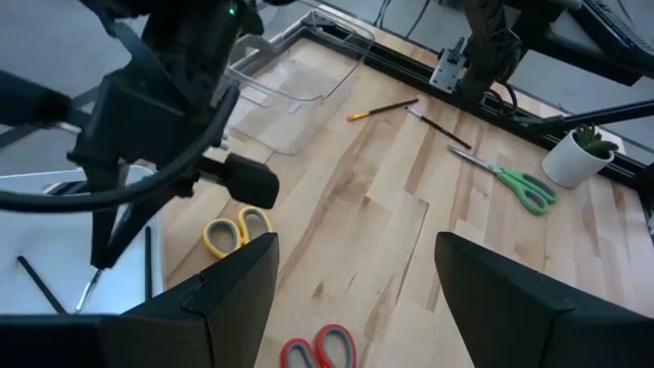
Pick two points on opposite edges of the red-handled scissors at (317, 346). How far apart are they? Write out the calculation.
Real span ≈ 6.9 cm
Edges: (284, 346), (354, 346)
Span in pixels = 354 - 284 = 70 px
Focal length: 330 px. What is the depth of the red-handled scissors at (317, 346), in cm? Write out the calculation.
Depth = focal length · real span / span in pixels = 330 · 6.9 / 70 = 32.5 cm
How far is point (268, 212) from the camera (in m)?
0.412
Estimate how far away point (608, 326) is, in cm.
4.9
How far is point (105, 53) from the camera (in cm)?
180.7
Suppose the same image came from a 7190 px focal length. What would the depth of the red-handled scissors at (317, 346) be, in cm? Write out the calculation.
Depth = focal length · real span / span in pixels = 7190 · 6.9 / 70 = 708.7 cm
